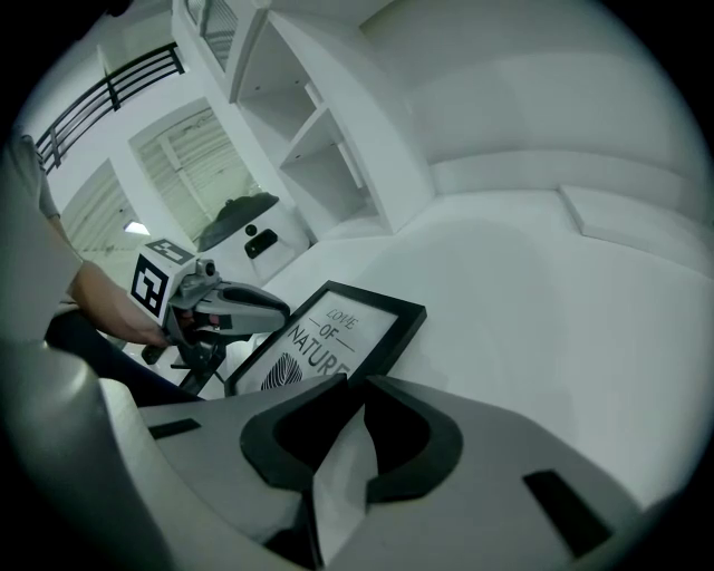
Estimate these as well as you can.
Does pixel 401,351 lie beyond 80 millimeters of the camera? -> yes
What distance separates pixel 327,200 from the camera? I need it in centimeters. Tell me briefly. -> Pixel 327,200 lies at roughly 48.7 centimeters from the camera.
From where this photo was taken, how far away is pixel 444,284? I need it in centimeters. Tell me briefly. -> Pixel 444,284 lies at roughly 16.6 centimeters from the camera.
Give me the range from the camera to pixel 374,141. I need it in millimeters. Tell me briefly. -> The z-distance from the camera to pixel 374,141 is 234 millimeters.
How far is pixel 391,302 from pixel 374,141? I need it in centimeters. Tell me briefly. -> The Euclidean distance from pixel 391,302 to pixel 374,141 measures 28.1 centimeters.
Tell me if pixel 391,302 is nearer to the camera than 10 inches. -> yes
